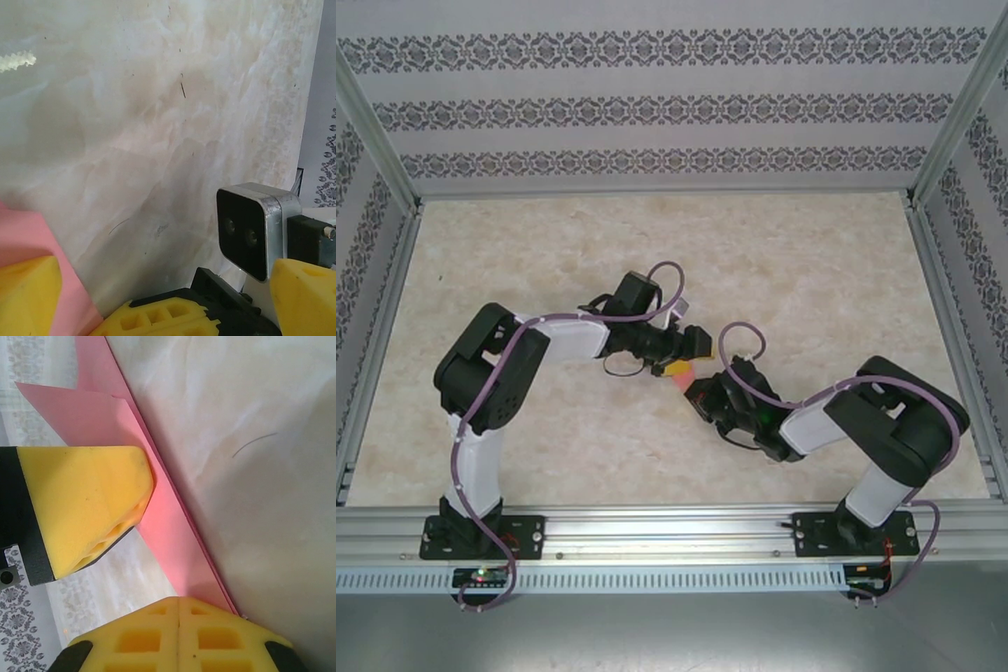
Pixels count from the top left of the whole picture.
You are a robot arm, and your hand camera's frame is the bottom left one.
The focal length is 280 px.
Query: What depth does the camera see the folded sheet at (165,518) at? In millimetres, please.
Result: 99 mm.
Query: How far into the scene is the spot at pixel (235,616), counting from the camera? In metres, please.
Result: 0.075 m.
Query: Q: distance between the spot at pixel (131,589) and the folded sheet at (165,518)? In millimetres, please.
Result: 66 mm.
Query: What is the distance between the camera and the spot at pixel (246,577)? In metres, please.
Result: 0.073 m.
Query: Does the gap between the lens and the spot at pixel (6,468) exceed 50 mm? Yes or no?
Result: Yes.
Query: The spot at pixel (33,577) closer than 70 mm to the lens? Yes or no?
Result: No.
